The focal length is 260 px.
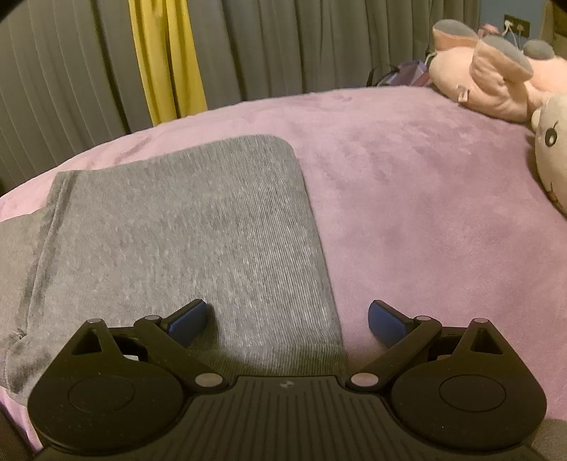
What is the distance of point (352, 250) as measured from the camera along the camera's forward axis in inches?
7.71

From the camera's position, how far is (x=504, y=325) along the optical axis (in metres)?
0.137

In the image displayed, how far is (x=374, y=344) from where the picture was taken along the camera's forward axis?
14.7 centimetres

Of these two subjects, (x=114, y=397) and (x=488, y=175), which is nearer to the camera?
(x=114, y=397)

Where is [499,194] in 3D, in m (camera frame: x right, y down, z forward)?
(0.228, -0.053, 0.219)

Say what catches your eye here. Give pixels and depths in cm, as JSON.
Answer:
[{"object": "yellow strip", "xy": [166, 60], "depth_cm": 84.2}, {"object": "pink plush blanket", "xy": [425, 198], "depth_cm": 22.5}]

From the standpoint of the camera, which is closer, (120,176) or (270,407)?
(270,407)

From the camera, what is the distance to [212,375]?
6.0 centimetres

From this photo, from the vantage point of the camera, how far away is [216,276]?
0.573 feet

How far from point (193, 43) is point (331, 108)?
0.883m

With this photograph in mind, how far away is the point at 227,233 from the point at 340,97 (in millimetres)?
384

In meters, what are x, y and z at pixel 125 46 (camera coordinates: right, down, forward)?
(-0.694, -0.833, 0.739)

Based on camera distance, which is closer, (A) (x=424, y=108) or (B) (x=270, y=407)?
(B) (x=270, y=407)

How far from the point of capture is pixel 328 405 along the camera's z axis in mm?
50

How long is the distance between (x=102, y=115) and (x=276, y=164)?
1.222m

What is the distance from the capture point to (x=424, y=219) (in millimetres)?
209

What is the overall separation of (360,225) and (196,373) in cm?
17.8

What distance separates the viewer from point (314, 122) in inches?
13.66
